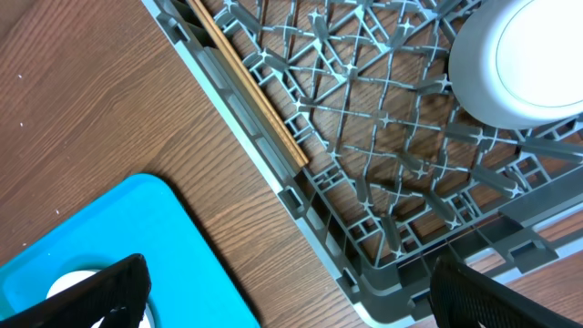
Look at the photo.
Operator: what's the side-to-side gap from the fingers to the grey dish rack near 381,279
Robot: Roughly 0.100 m to the right for the grey dish rack near 381,279.
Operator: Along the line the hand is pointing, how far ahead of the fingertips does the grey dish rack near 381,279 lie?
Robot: Around 0.170 m to go.
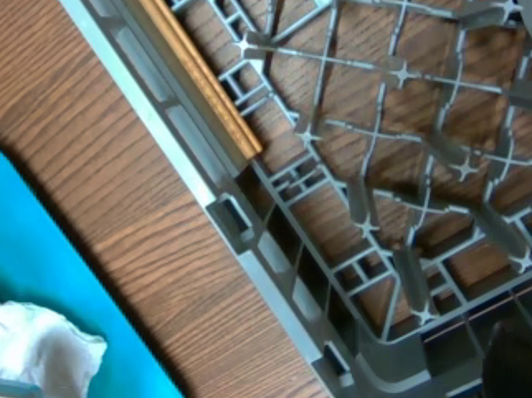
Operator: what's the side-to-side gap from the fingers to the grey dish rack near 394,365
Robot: Roughly 0.099 m to the right for the grey dish rack near 394,365.
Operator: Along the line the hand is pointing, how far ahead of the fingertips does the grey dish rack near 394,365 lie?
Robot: Around 0.166 m to go.
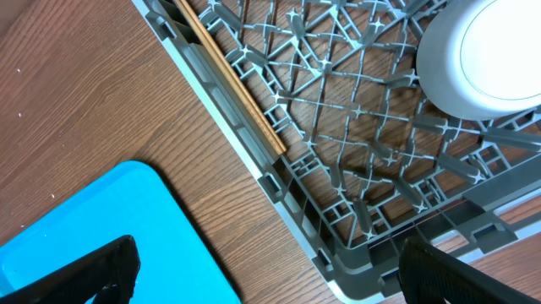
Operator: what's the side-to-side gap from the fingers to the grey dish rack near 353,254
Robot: Roughly 0.103 m to the right for the grey dish rack near 353,254.
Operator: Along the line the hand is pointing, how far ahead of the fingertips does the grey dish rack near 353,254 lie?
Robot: Around 0.179 m to go.
